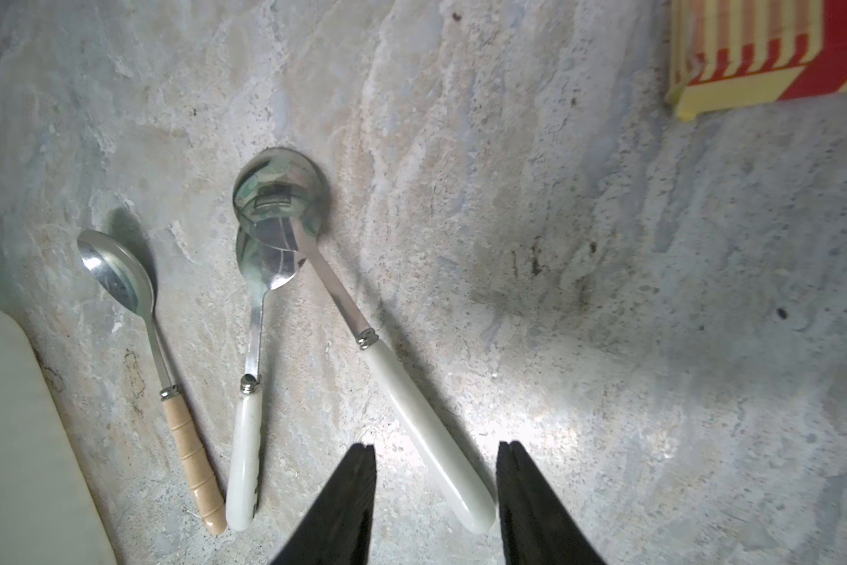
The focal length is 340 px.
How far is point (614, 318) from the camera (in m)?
0.115
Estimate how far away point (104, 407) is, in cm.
21.7
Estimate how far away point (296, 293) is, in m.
0.158
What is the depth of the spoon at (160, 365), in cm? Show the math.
Actual size ≈ 15.2 cm
Opposite edges: (99, 232), (224, 504)
Apparent size = √((224 − 99)² + (504 − 232)²) = 299 px
Distance from the camera = focal length × actual size ÷ apparent size = 340 × 15.2 ÷ 299 = 17.3 cm
